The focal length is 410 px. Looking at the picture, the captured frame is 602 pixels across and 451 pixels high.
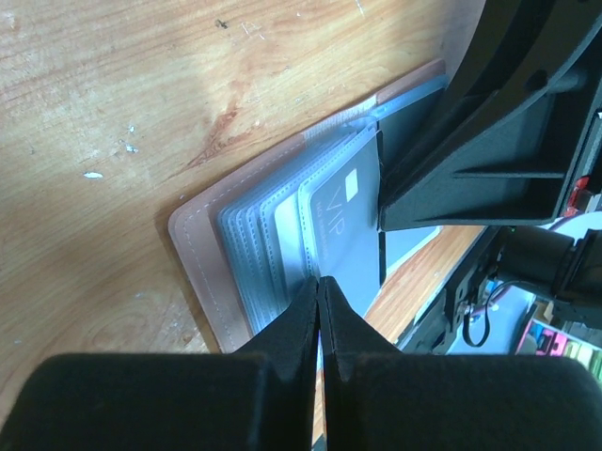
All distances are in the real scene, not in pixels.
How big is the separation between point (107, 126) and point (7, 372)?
2.50 inches

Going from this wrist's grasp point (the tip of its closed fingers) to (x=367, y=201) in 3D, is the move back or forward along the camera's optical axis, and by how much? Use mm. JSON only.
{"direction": "forward", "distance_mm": 22}

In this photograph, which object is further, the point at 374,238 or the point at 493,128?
the point at 374,238

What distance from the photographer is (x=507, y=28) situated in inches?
6.48

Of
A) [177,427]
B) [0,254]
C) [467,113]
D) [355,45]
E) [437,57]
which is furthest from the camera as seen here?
[437,57]

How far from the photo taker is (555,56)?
145mm

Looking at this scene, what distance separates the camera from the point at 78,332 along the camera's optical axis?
10.9 centimetres

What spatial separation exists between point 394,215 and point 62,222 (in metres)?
0.122

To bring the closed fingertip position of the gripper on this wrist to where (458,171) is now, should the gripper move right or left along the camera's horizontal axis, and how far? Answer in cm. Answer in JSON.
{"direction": "right", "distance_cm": 6.0}

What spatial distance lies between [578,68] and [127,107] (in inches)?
6.32

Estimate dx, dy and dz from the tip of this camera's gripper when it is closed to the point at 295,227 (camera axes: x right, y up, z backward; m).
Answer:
(-0.008, 0.019, 0.014)

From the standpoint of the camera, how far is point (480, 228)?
13.89 inches

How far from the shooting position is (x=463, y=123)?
0.165 m

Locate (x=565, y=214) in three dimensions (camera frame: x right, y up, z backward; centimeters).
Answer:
(12.2, 0.5, -18.0)

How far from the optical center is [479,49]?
17.6 cm

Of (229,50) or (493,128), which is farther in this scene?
(493,128)

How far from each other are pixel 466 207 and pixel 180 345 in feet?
0.436

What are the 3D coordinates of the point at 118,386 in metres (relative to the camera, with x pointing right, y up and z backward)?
(-0.014, -0.013, -0.033)

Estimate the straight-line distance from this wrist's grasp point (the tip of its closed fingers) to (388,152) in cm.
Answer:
6.8

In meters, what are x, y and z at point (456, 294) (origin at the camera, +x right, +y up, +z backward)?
(0.132, -0.059, -0.336)

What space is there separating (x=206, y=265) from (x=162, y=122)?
0.159 ft

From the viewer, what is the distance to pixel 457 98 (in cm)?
17.5

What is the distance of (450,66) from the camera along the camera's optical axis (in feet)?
0.697

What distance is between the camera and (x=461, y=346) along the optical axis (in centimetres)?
42.9

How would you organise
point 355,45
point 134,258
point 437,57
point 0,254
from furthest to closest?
point 437,57 > point 355,45 > point 134,258 > point 0,254

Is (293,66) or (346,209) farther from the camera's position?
(346,209)

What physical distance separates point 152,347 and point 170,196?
1.94 inches
